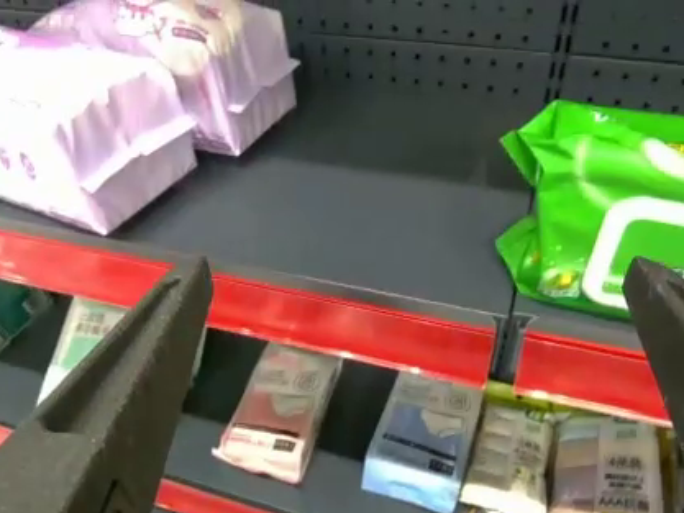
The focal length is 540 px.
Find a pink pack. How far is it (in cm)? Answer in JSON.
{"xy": [45, 120], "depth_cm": 33.7}
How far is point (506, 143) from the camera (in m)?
0.29
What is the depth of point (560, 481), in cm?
63.8
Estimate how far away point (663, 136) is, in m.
0.27
